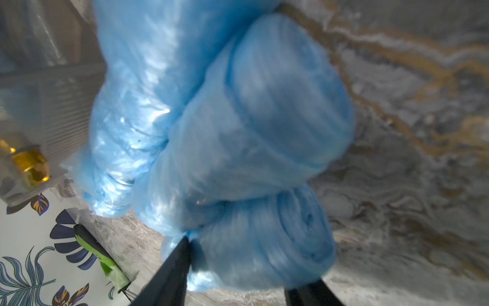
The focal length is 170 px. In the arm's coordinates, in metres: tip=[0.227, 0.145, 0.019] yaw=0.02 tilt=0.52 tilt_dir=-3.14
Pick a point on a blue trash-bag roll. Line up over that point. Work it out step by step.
Blue trash-bag roll: at (282, 258)
Going straight down, the gripper lands at: (238, 247)
Gap right in the image ≈ 0.027 m
Gap up in the image ≈ 0.031 m, ignoring height (the point only appears below the landing spot because of the viewpoint)
Image right, in the arm's axes = (cos(yaw), sin(yaw)) = (cos(0.02), sin(0.02)) = (1.000, 0.020)
Image up, in the arm's axes = (-sin(yaw), cos(yaw)) = (-0.020, 1.000)
Move = gap right * image right + gap up * image up = 0.027 * (1.000, 0.020) + 0.031 * (-0.020, 1.000) = (0.026, 0.032) m
Goal = tip + move = (0.227, 0.145) + (0.026, 0.032) = (0.253, 0.177) m
Length of the move = sqrt(0.026^2 + 0.032^2) = 0.041 m
Already lined up (within 0.02 m)? 0.041 >= 0.02, so no
